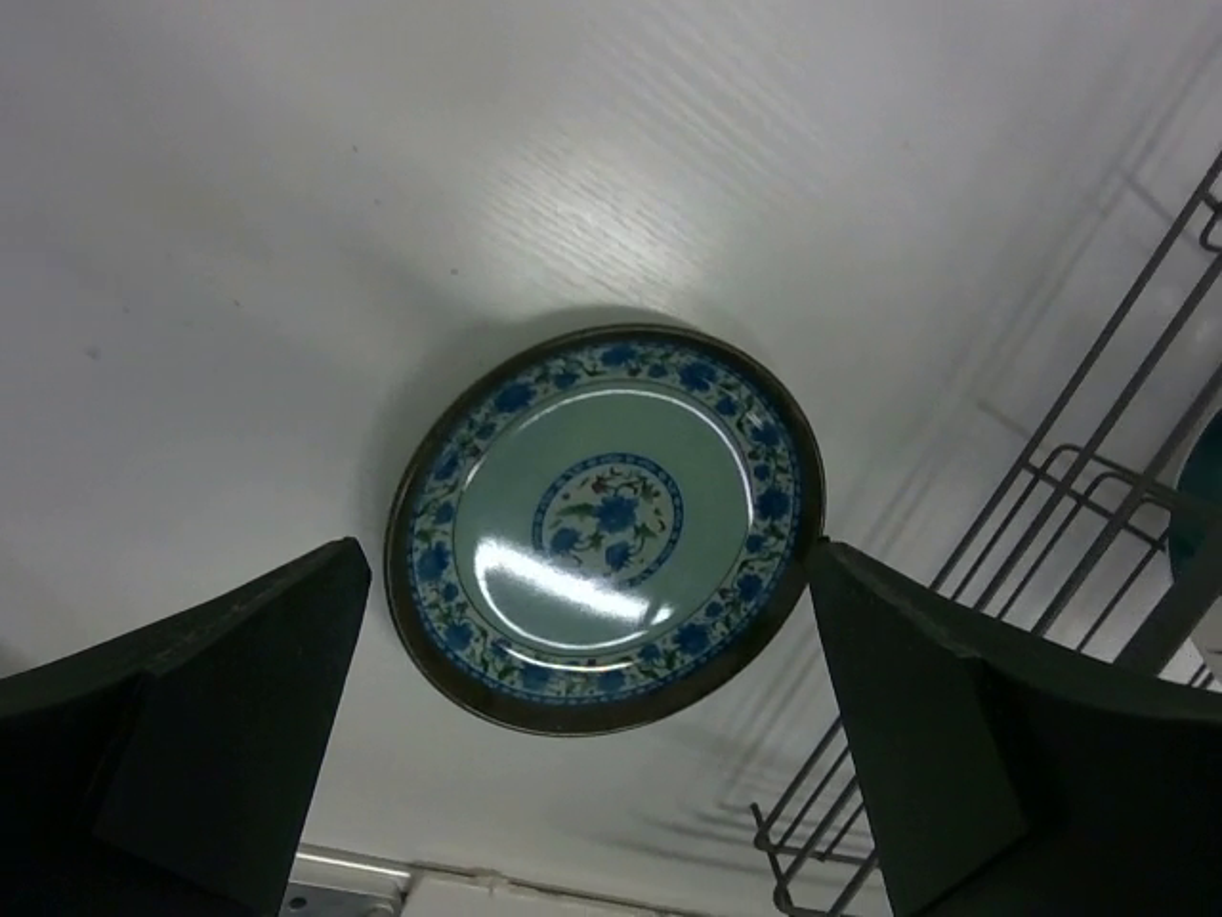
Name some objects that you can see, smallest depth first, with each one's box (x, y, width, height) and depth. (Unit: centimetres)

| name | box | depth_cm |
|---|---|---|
| blue floral plate | [386, 325, 437, 409] | 25.6 |
| black wire dish rack | [752, 153, 470, 764] | 32.0 |

